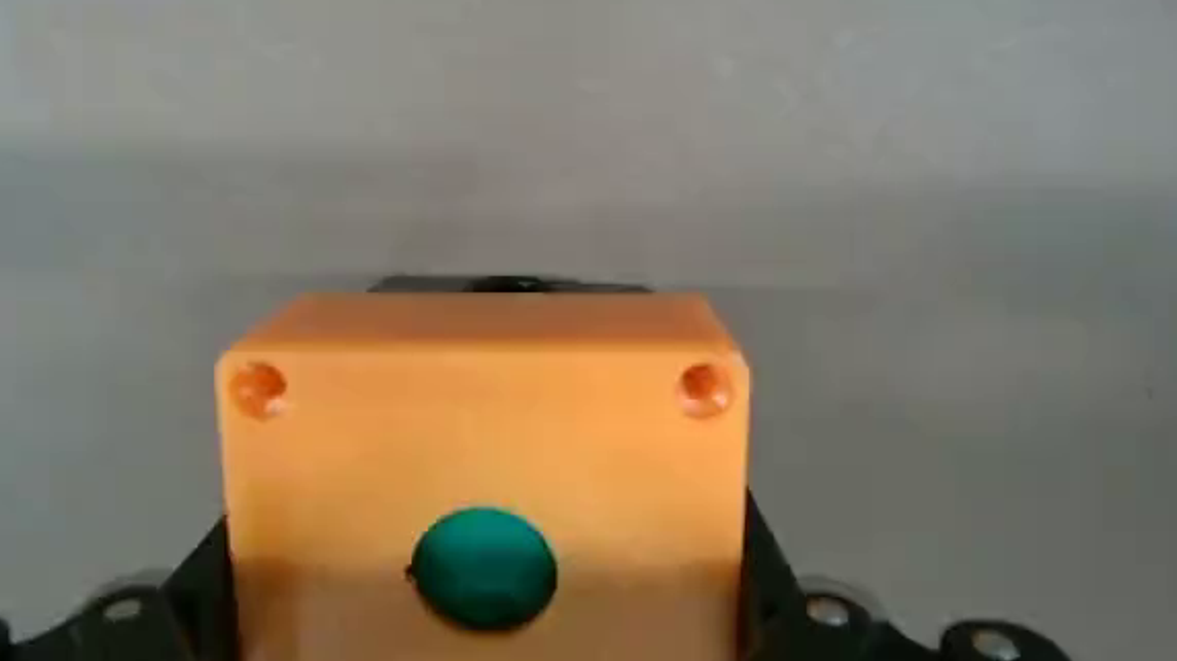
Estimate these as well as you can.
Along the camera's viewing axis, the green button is twelve centimetres out.
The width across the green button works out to two centimetres.
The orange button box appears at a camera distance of twelve centimetres.
